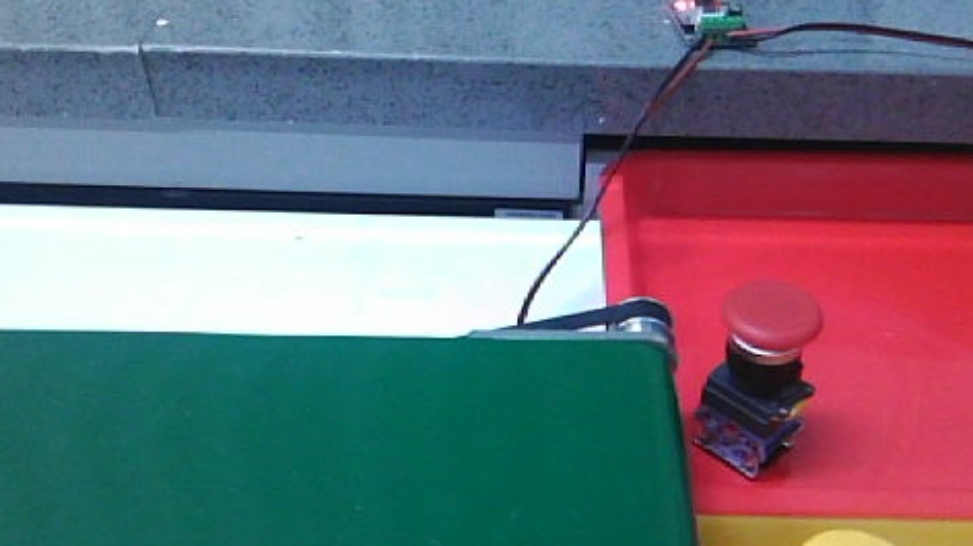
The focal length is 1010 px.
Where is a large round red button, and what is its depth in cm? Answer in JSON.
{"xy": [774, 316], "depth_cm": 38.1}
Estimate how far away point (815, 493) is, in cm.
38.3
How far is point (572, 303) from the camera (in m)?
0.513
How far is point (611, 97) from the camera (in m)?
0.511
